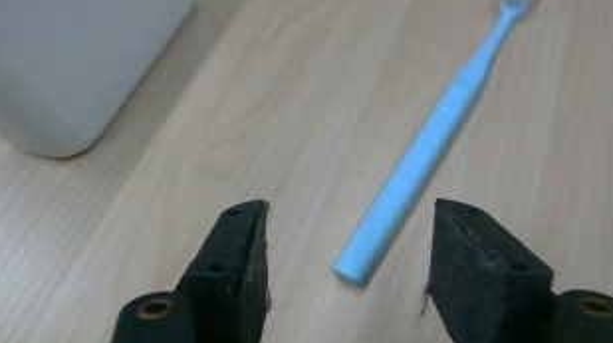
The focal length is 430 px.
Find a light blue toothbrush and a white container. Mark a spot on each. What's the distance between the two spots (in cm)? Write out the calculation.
Light blue toothbrush: at (433, 143), depth ≈ 18.1 cm
White container: at (36, 48), depth ≈ 19.2 cm
Offset across the image ≈ 18.0 cm
Depth offset = 19.2 - 18.1 = 1.1 cm
Straight-line distance = √(offset across the image² + depth offset²) = √(18.0² + 1.1²) = 18.0 cm
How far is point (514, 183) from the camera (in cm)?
16.8
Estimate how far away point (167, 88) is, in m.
0.248
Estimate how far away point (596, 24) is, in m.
0.201
